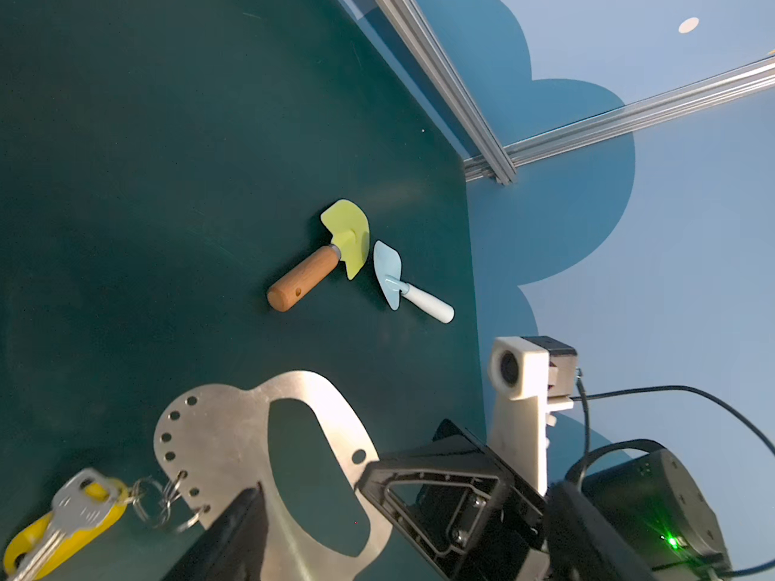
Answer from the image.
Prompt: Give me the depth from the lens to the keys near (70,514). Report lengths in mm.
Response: 194 mm

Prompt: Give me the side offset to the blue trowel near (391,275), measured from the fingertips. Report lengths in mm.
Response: left by 12 mm

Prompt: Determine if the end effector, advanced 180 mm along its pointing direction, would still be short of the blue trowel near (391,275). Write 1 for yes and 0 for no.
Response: 1

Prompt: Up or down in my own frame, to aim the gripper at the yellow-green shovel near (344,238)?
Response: down

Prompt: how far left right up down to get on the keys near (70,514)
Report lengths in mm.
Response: left by 162 mm, then down by 97 mm

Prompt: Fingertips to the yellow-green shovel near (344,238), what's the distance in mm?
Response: 325 mm

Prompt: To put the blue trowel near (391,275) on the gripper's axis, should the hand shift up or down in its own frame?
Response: down

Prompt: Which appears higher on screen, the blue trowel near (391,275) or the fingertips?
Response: the blue trowel near (391,275)

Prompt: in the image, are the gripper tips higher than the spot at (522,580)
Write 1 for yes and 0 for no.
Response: 1

